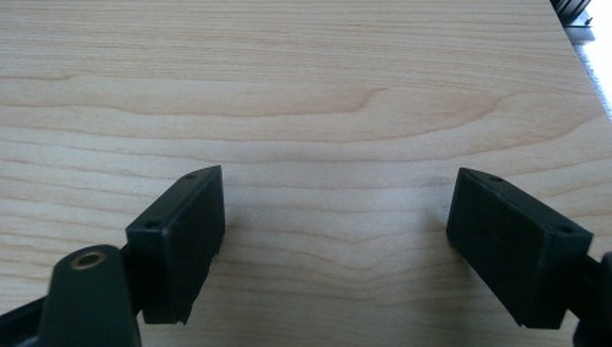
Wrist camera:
(1) which is nearer, the spot at pixel (259, 240) or the spot at pixel (97, 46)
Format: JSON
Solution: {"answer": "spot at pixel (259, 240)"}
(2) Which of these is closer to the viewer: the spot at pixel (292, 206) or the spot at pixel (16, 83)? Format: JSON
Solution: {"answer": "spot at pixel (292, 206)"}
(3) Camera-wise, the spot at pixel (325, 117) or the spot at pixel (397, 330), which is closer? Format: JSON
Solution: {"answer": "spot at pixel (397, 330)"}
(4) Let me know whether the spot at pixel (321, 55) is farther from the camera than 20 cm. Format: JSON
Solution: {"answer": false}
(5) The spot at pixel (325, 117) to the spot at pixel (292, 206), how far (cm)? Format: JSON
Solution: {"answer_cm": 4.0}
